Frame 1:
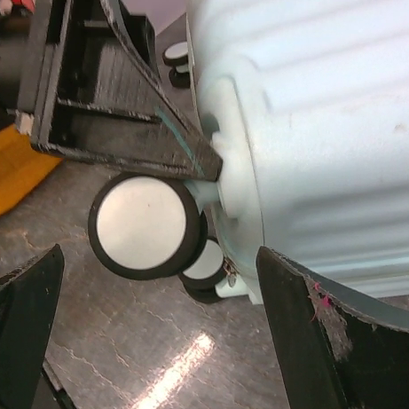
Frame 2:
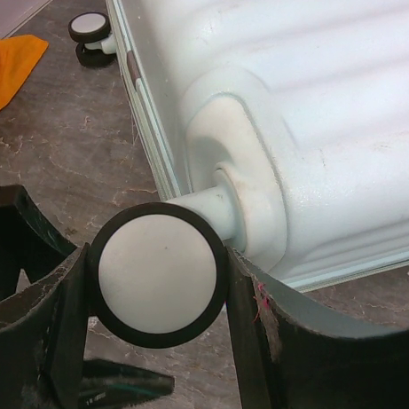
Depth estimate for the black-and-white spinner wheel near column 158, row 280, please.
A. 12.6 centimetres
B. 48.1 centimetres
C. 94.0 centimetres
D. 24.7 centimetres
A
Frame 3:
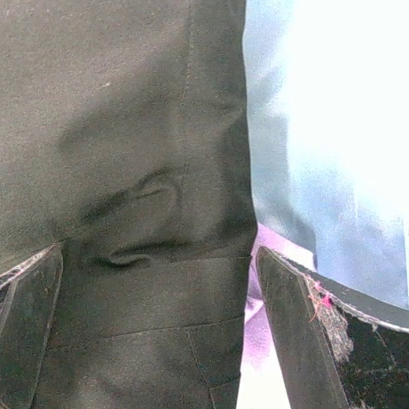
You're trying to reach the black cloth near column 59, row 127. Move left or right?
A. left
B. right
A
